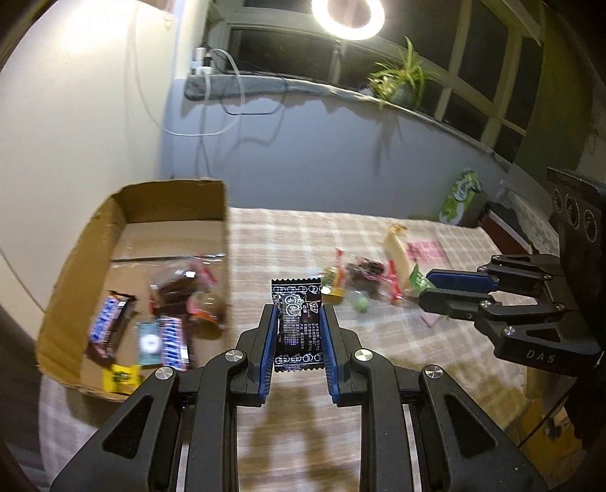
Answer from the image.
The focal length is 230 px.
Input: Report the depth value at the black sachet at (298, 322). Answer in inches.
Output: The camera is 4.7in from the black sachet at (298, 322).
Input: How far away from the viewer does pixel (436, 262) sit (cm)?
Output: 28.1cm or so.
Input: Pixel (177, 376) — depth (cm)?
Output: Its depth is about 6.5cm.
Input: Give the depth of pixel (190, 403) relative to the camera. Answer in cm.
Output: Roughly 6.3cm.
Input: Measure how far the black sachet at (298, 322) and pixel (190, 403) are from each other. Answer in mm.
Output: Close to 70mm.
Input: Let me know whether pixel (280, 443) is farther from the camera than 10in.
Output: no
